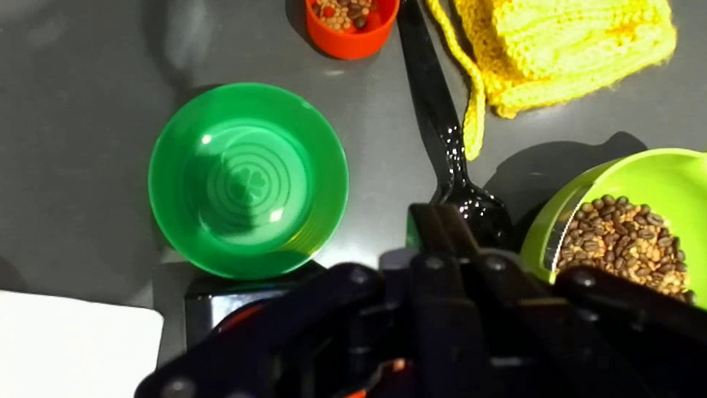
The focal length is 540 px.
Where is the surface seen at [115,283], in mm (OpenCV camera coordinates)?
(-154, 55, 347)

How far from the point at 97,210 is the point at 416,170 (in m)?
0.22

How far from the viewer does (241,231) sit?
0.36m

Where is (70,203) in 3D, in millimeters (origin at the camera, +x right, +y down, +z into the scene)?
(-182, 3, 343)

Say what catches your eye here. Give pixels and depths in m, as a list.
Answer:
- box (200,314): 0.289 m
- green cup (248,178): 0.366 m
- black spoon (430,84): 0.393 m

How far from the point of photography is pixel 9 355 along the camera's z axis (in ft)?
1.08

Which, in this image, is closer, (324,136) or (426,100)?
(324,136)

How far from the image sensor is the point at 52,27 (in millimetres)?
344

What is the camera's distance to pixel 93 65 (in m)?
0.35

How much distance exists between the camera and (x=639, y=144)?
45.1 centimetres

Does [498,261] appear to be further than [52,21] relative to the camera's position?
No

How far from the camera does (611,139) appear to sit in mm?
444

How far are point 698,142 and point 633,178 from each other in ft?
0.38

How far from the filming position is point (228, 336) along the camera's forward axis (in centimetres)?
9.9

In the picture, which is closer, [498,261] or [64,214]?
[498,261]

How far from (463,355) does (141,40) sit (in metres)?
0.34

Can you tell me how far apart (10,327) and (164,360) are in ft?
0.31

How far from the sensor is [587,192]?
0.33 m
